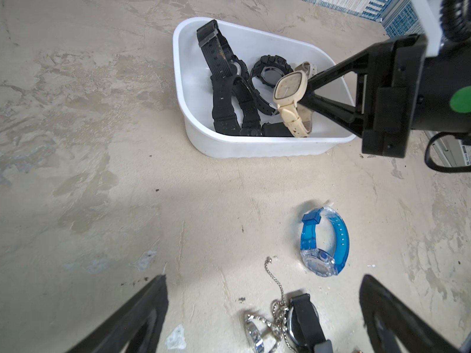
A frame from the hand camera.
Q: Which direction, right or left, gets the white tub @ 251,43 over to the blue watch?
A: right
Q: If someone slid the blue watch over to the white tub @ 251,43, would it travel up or down in the frame?
A: up
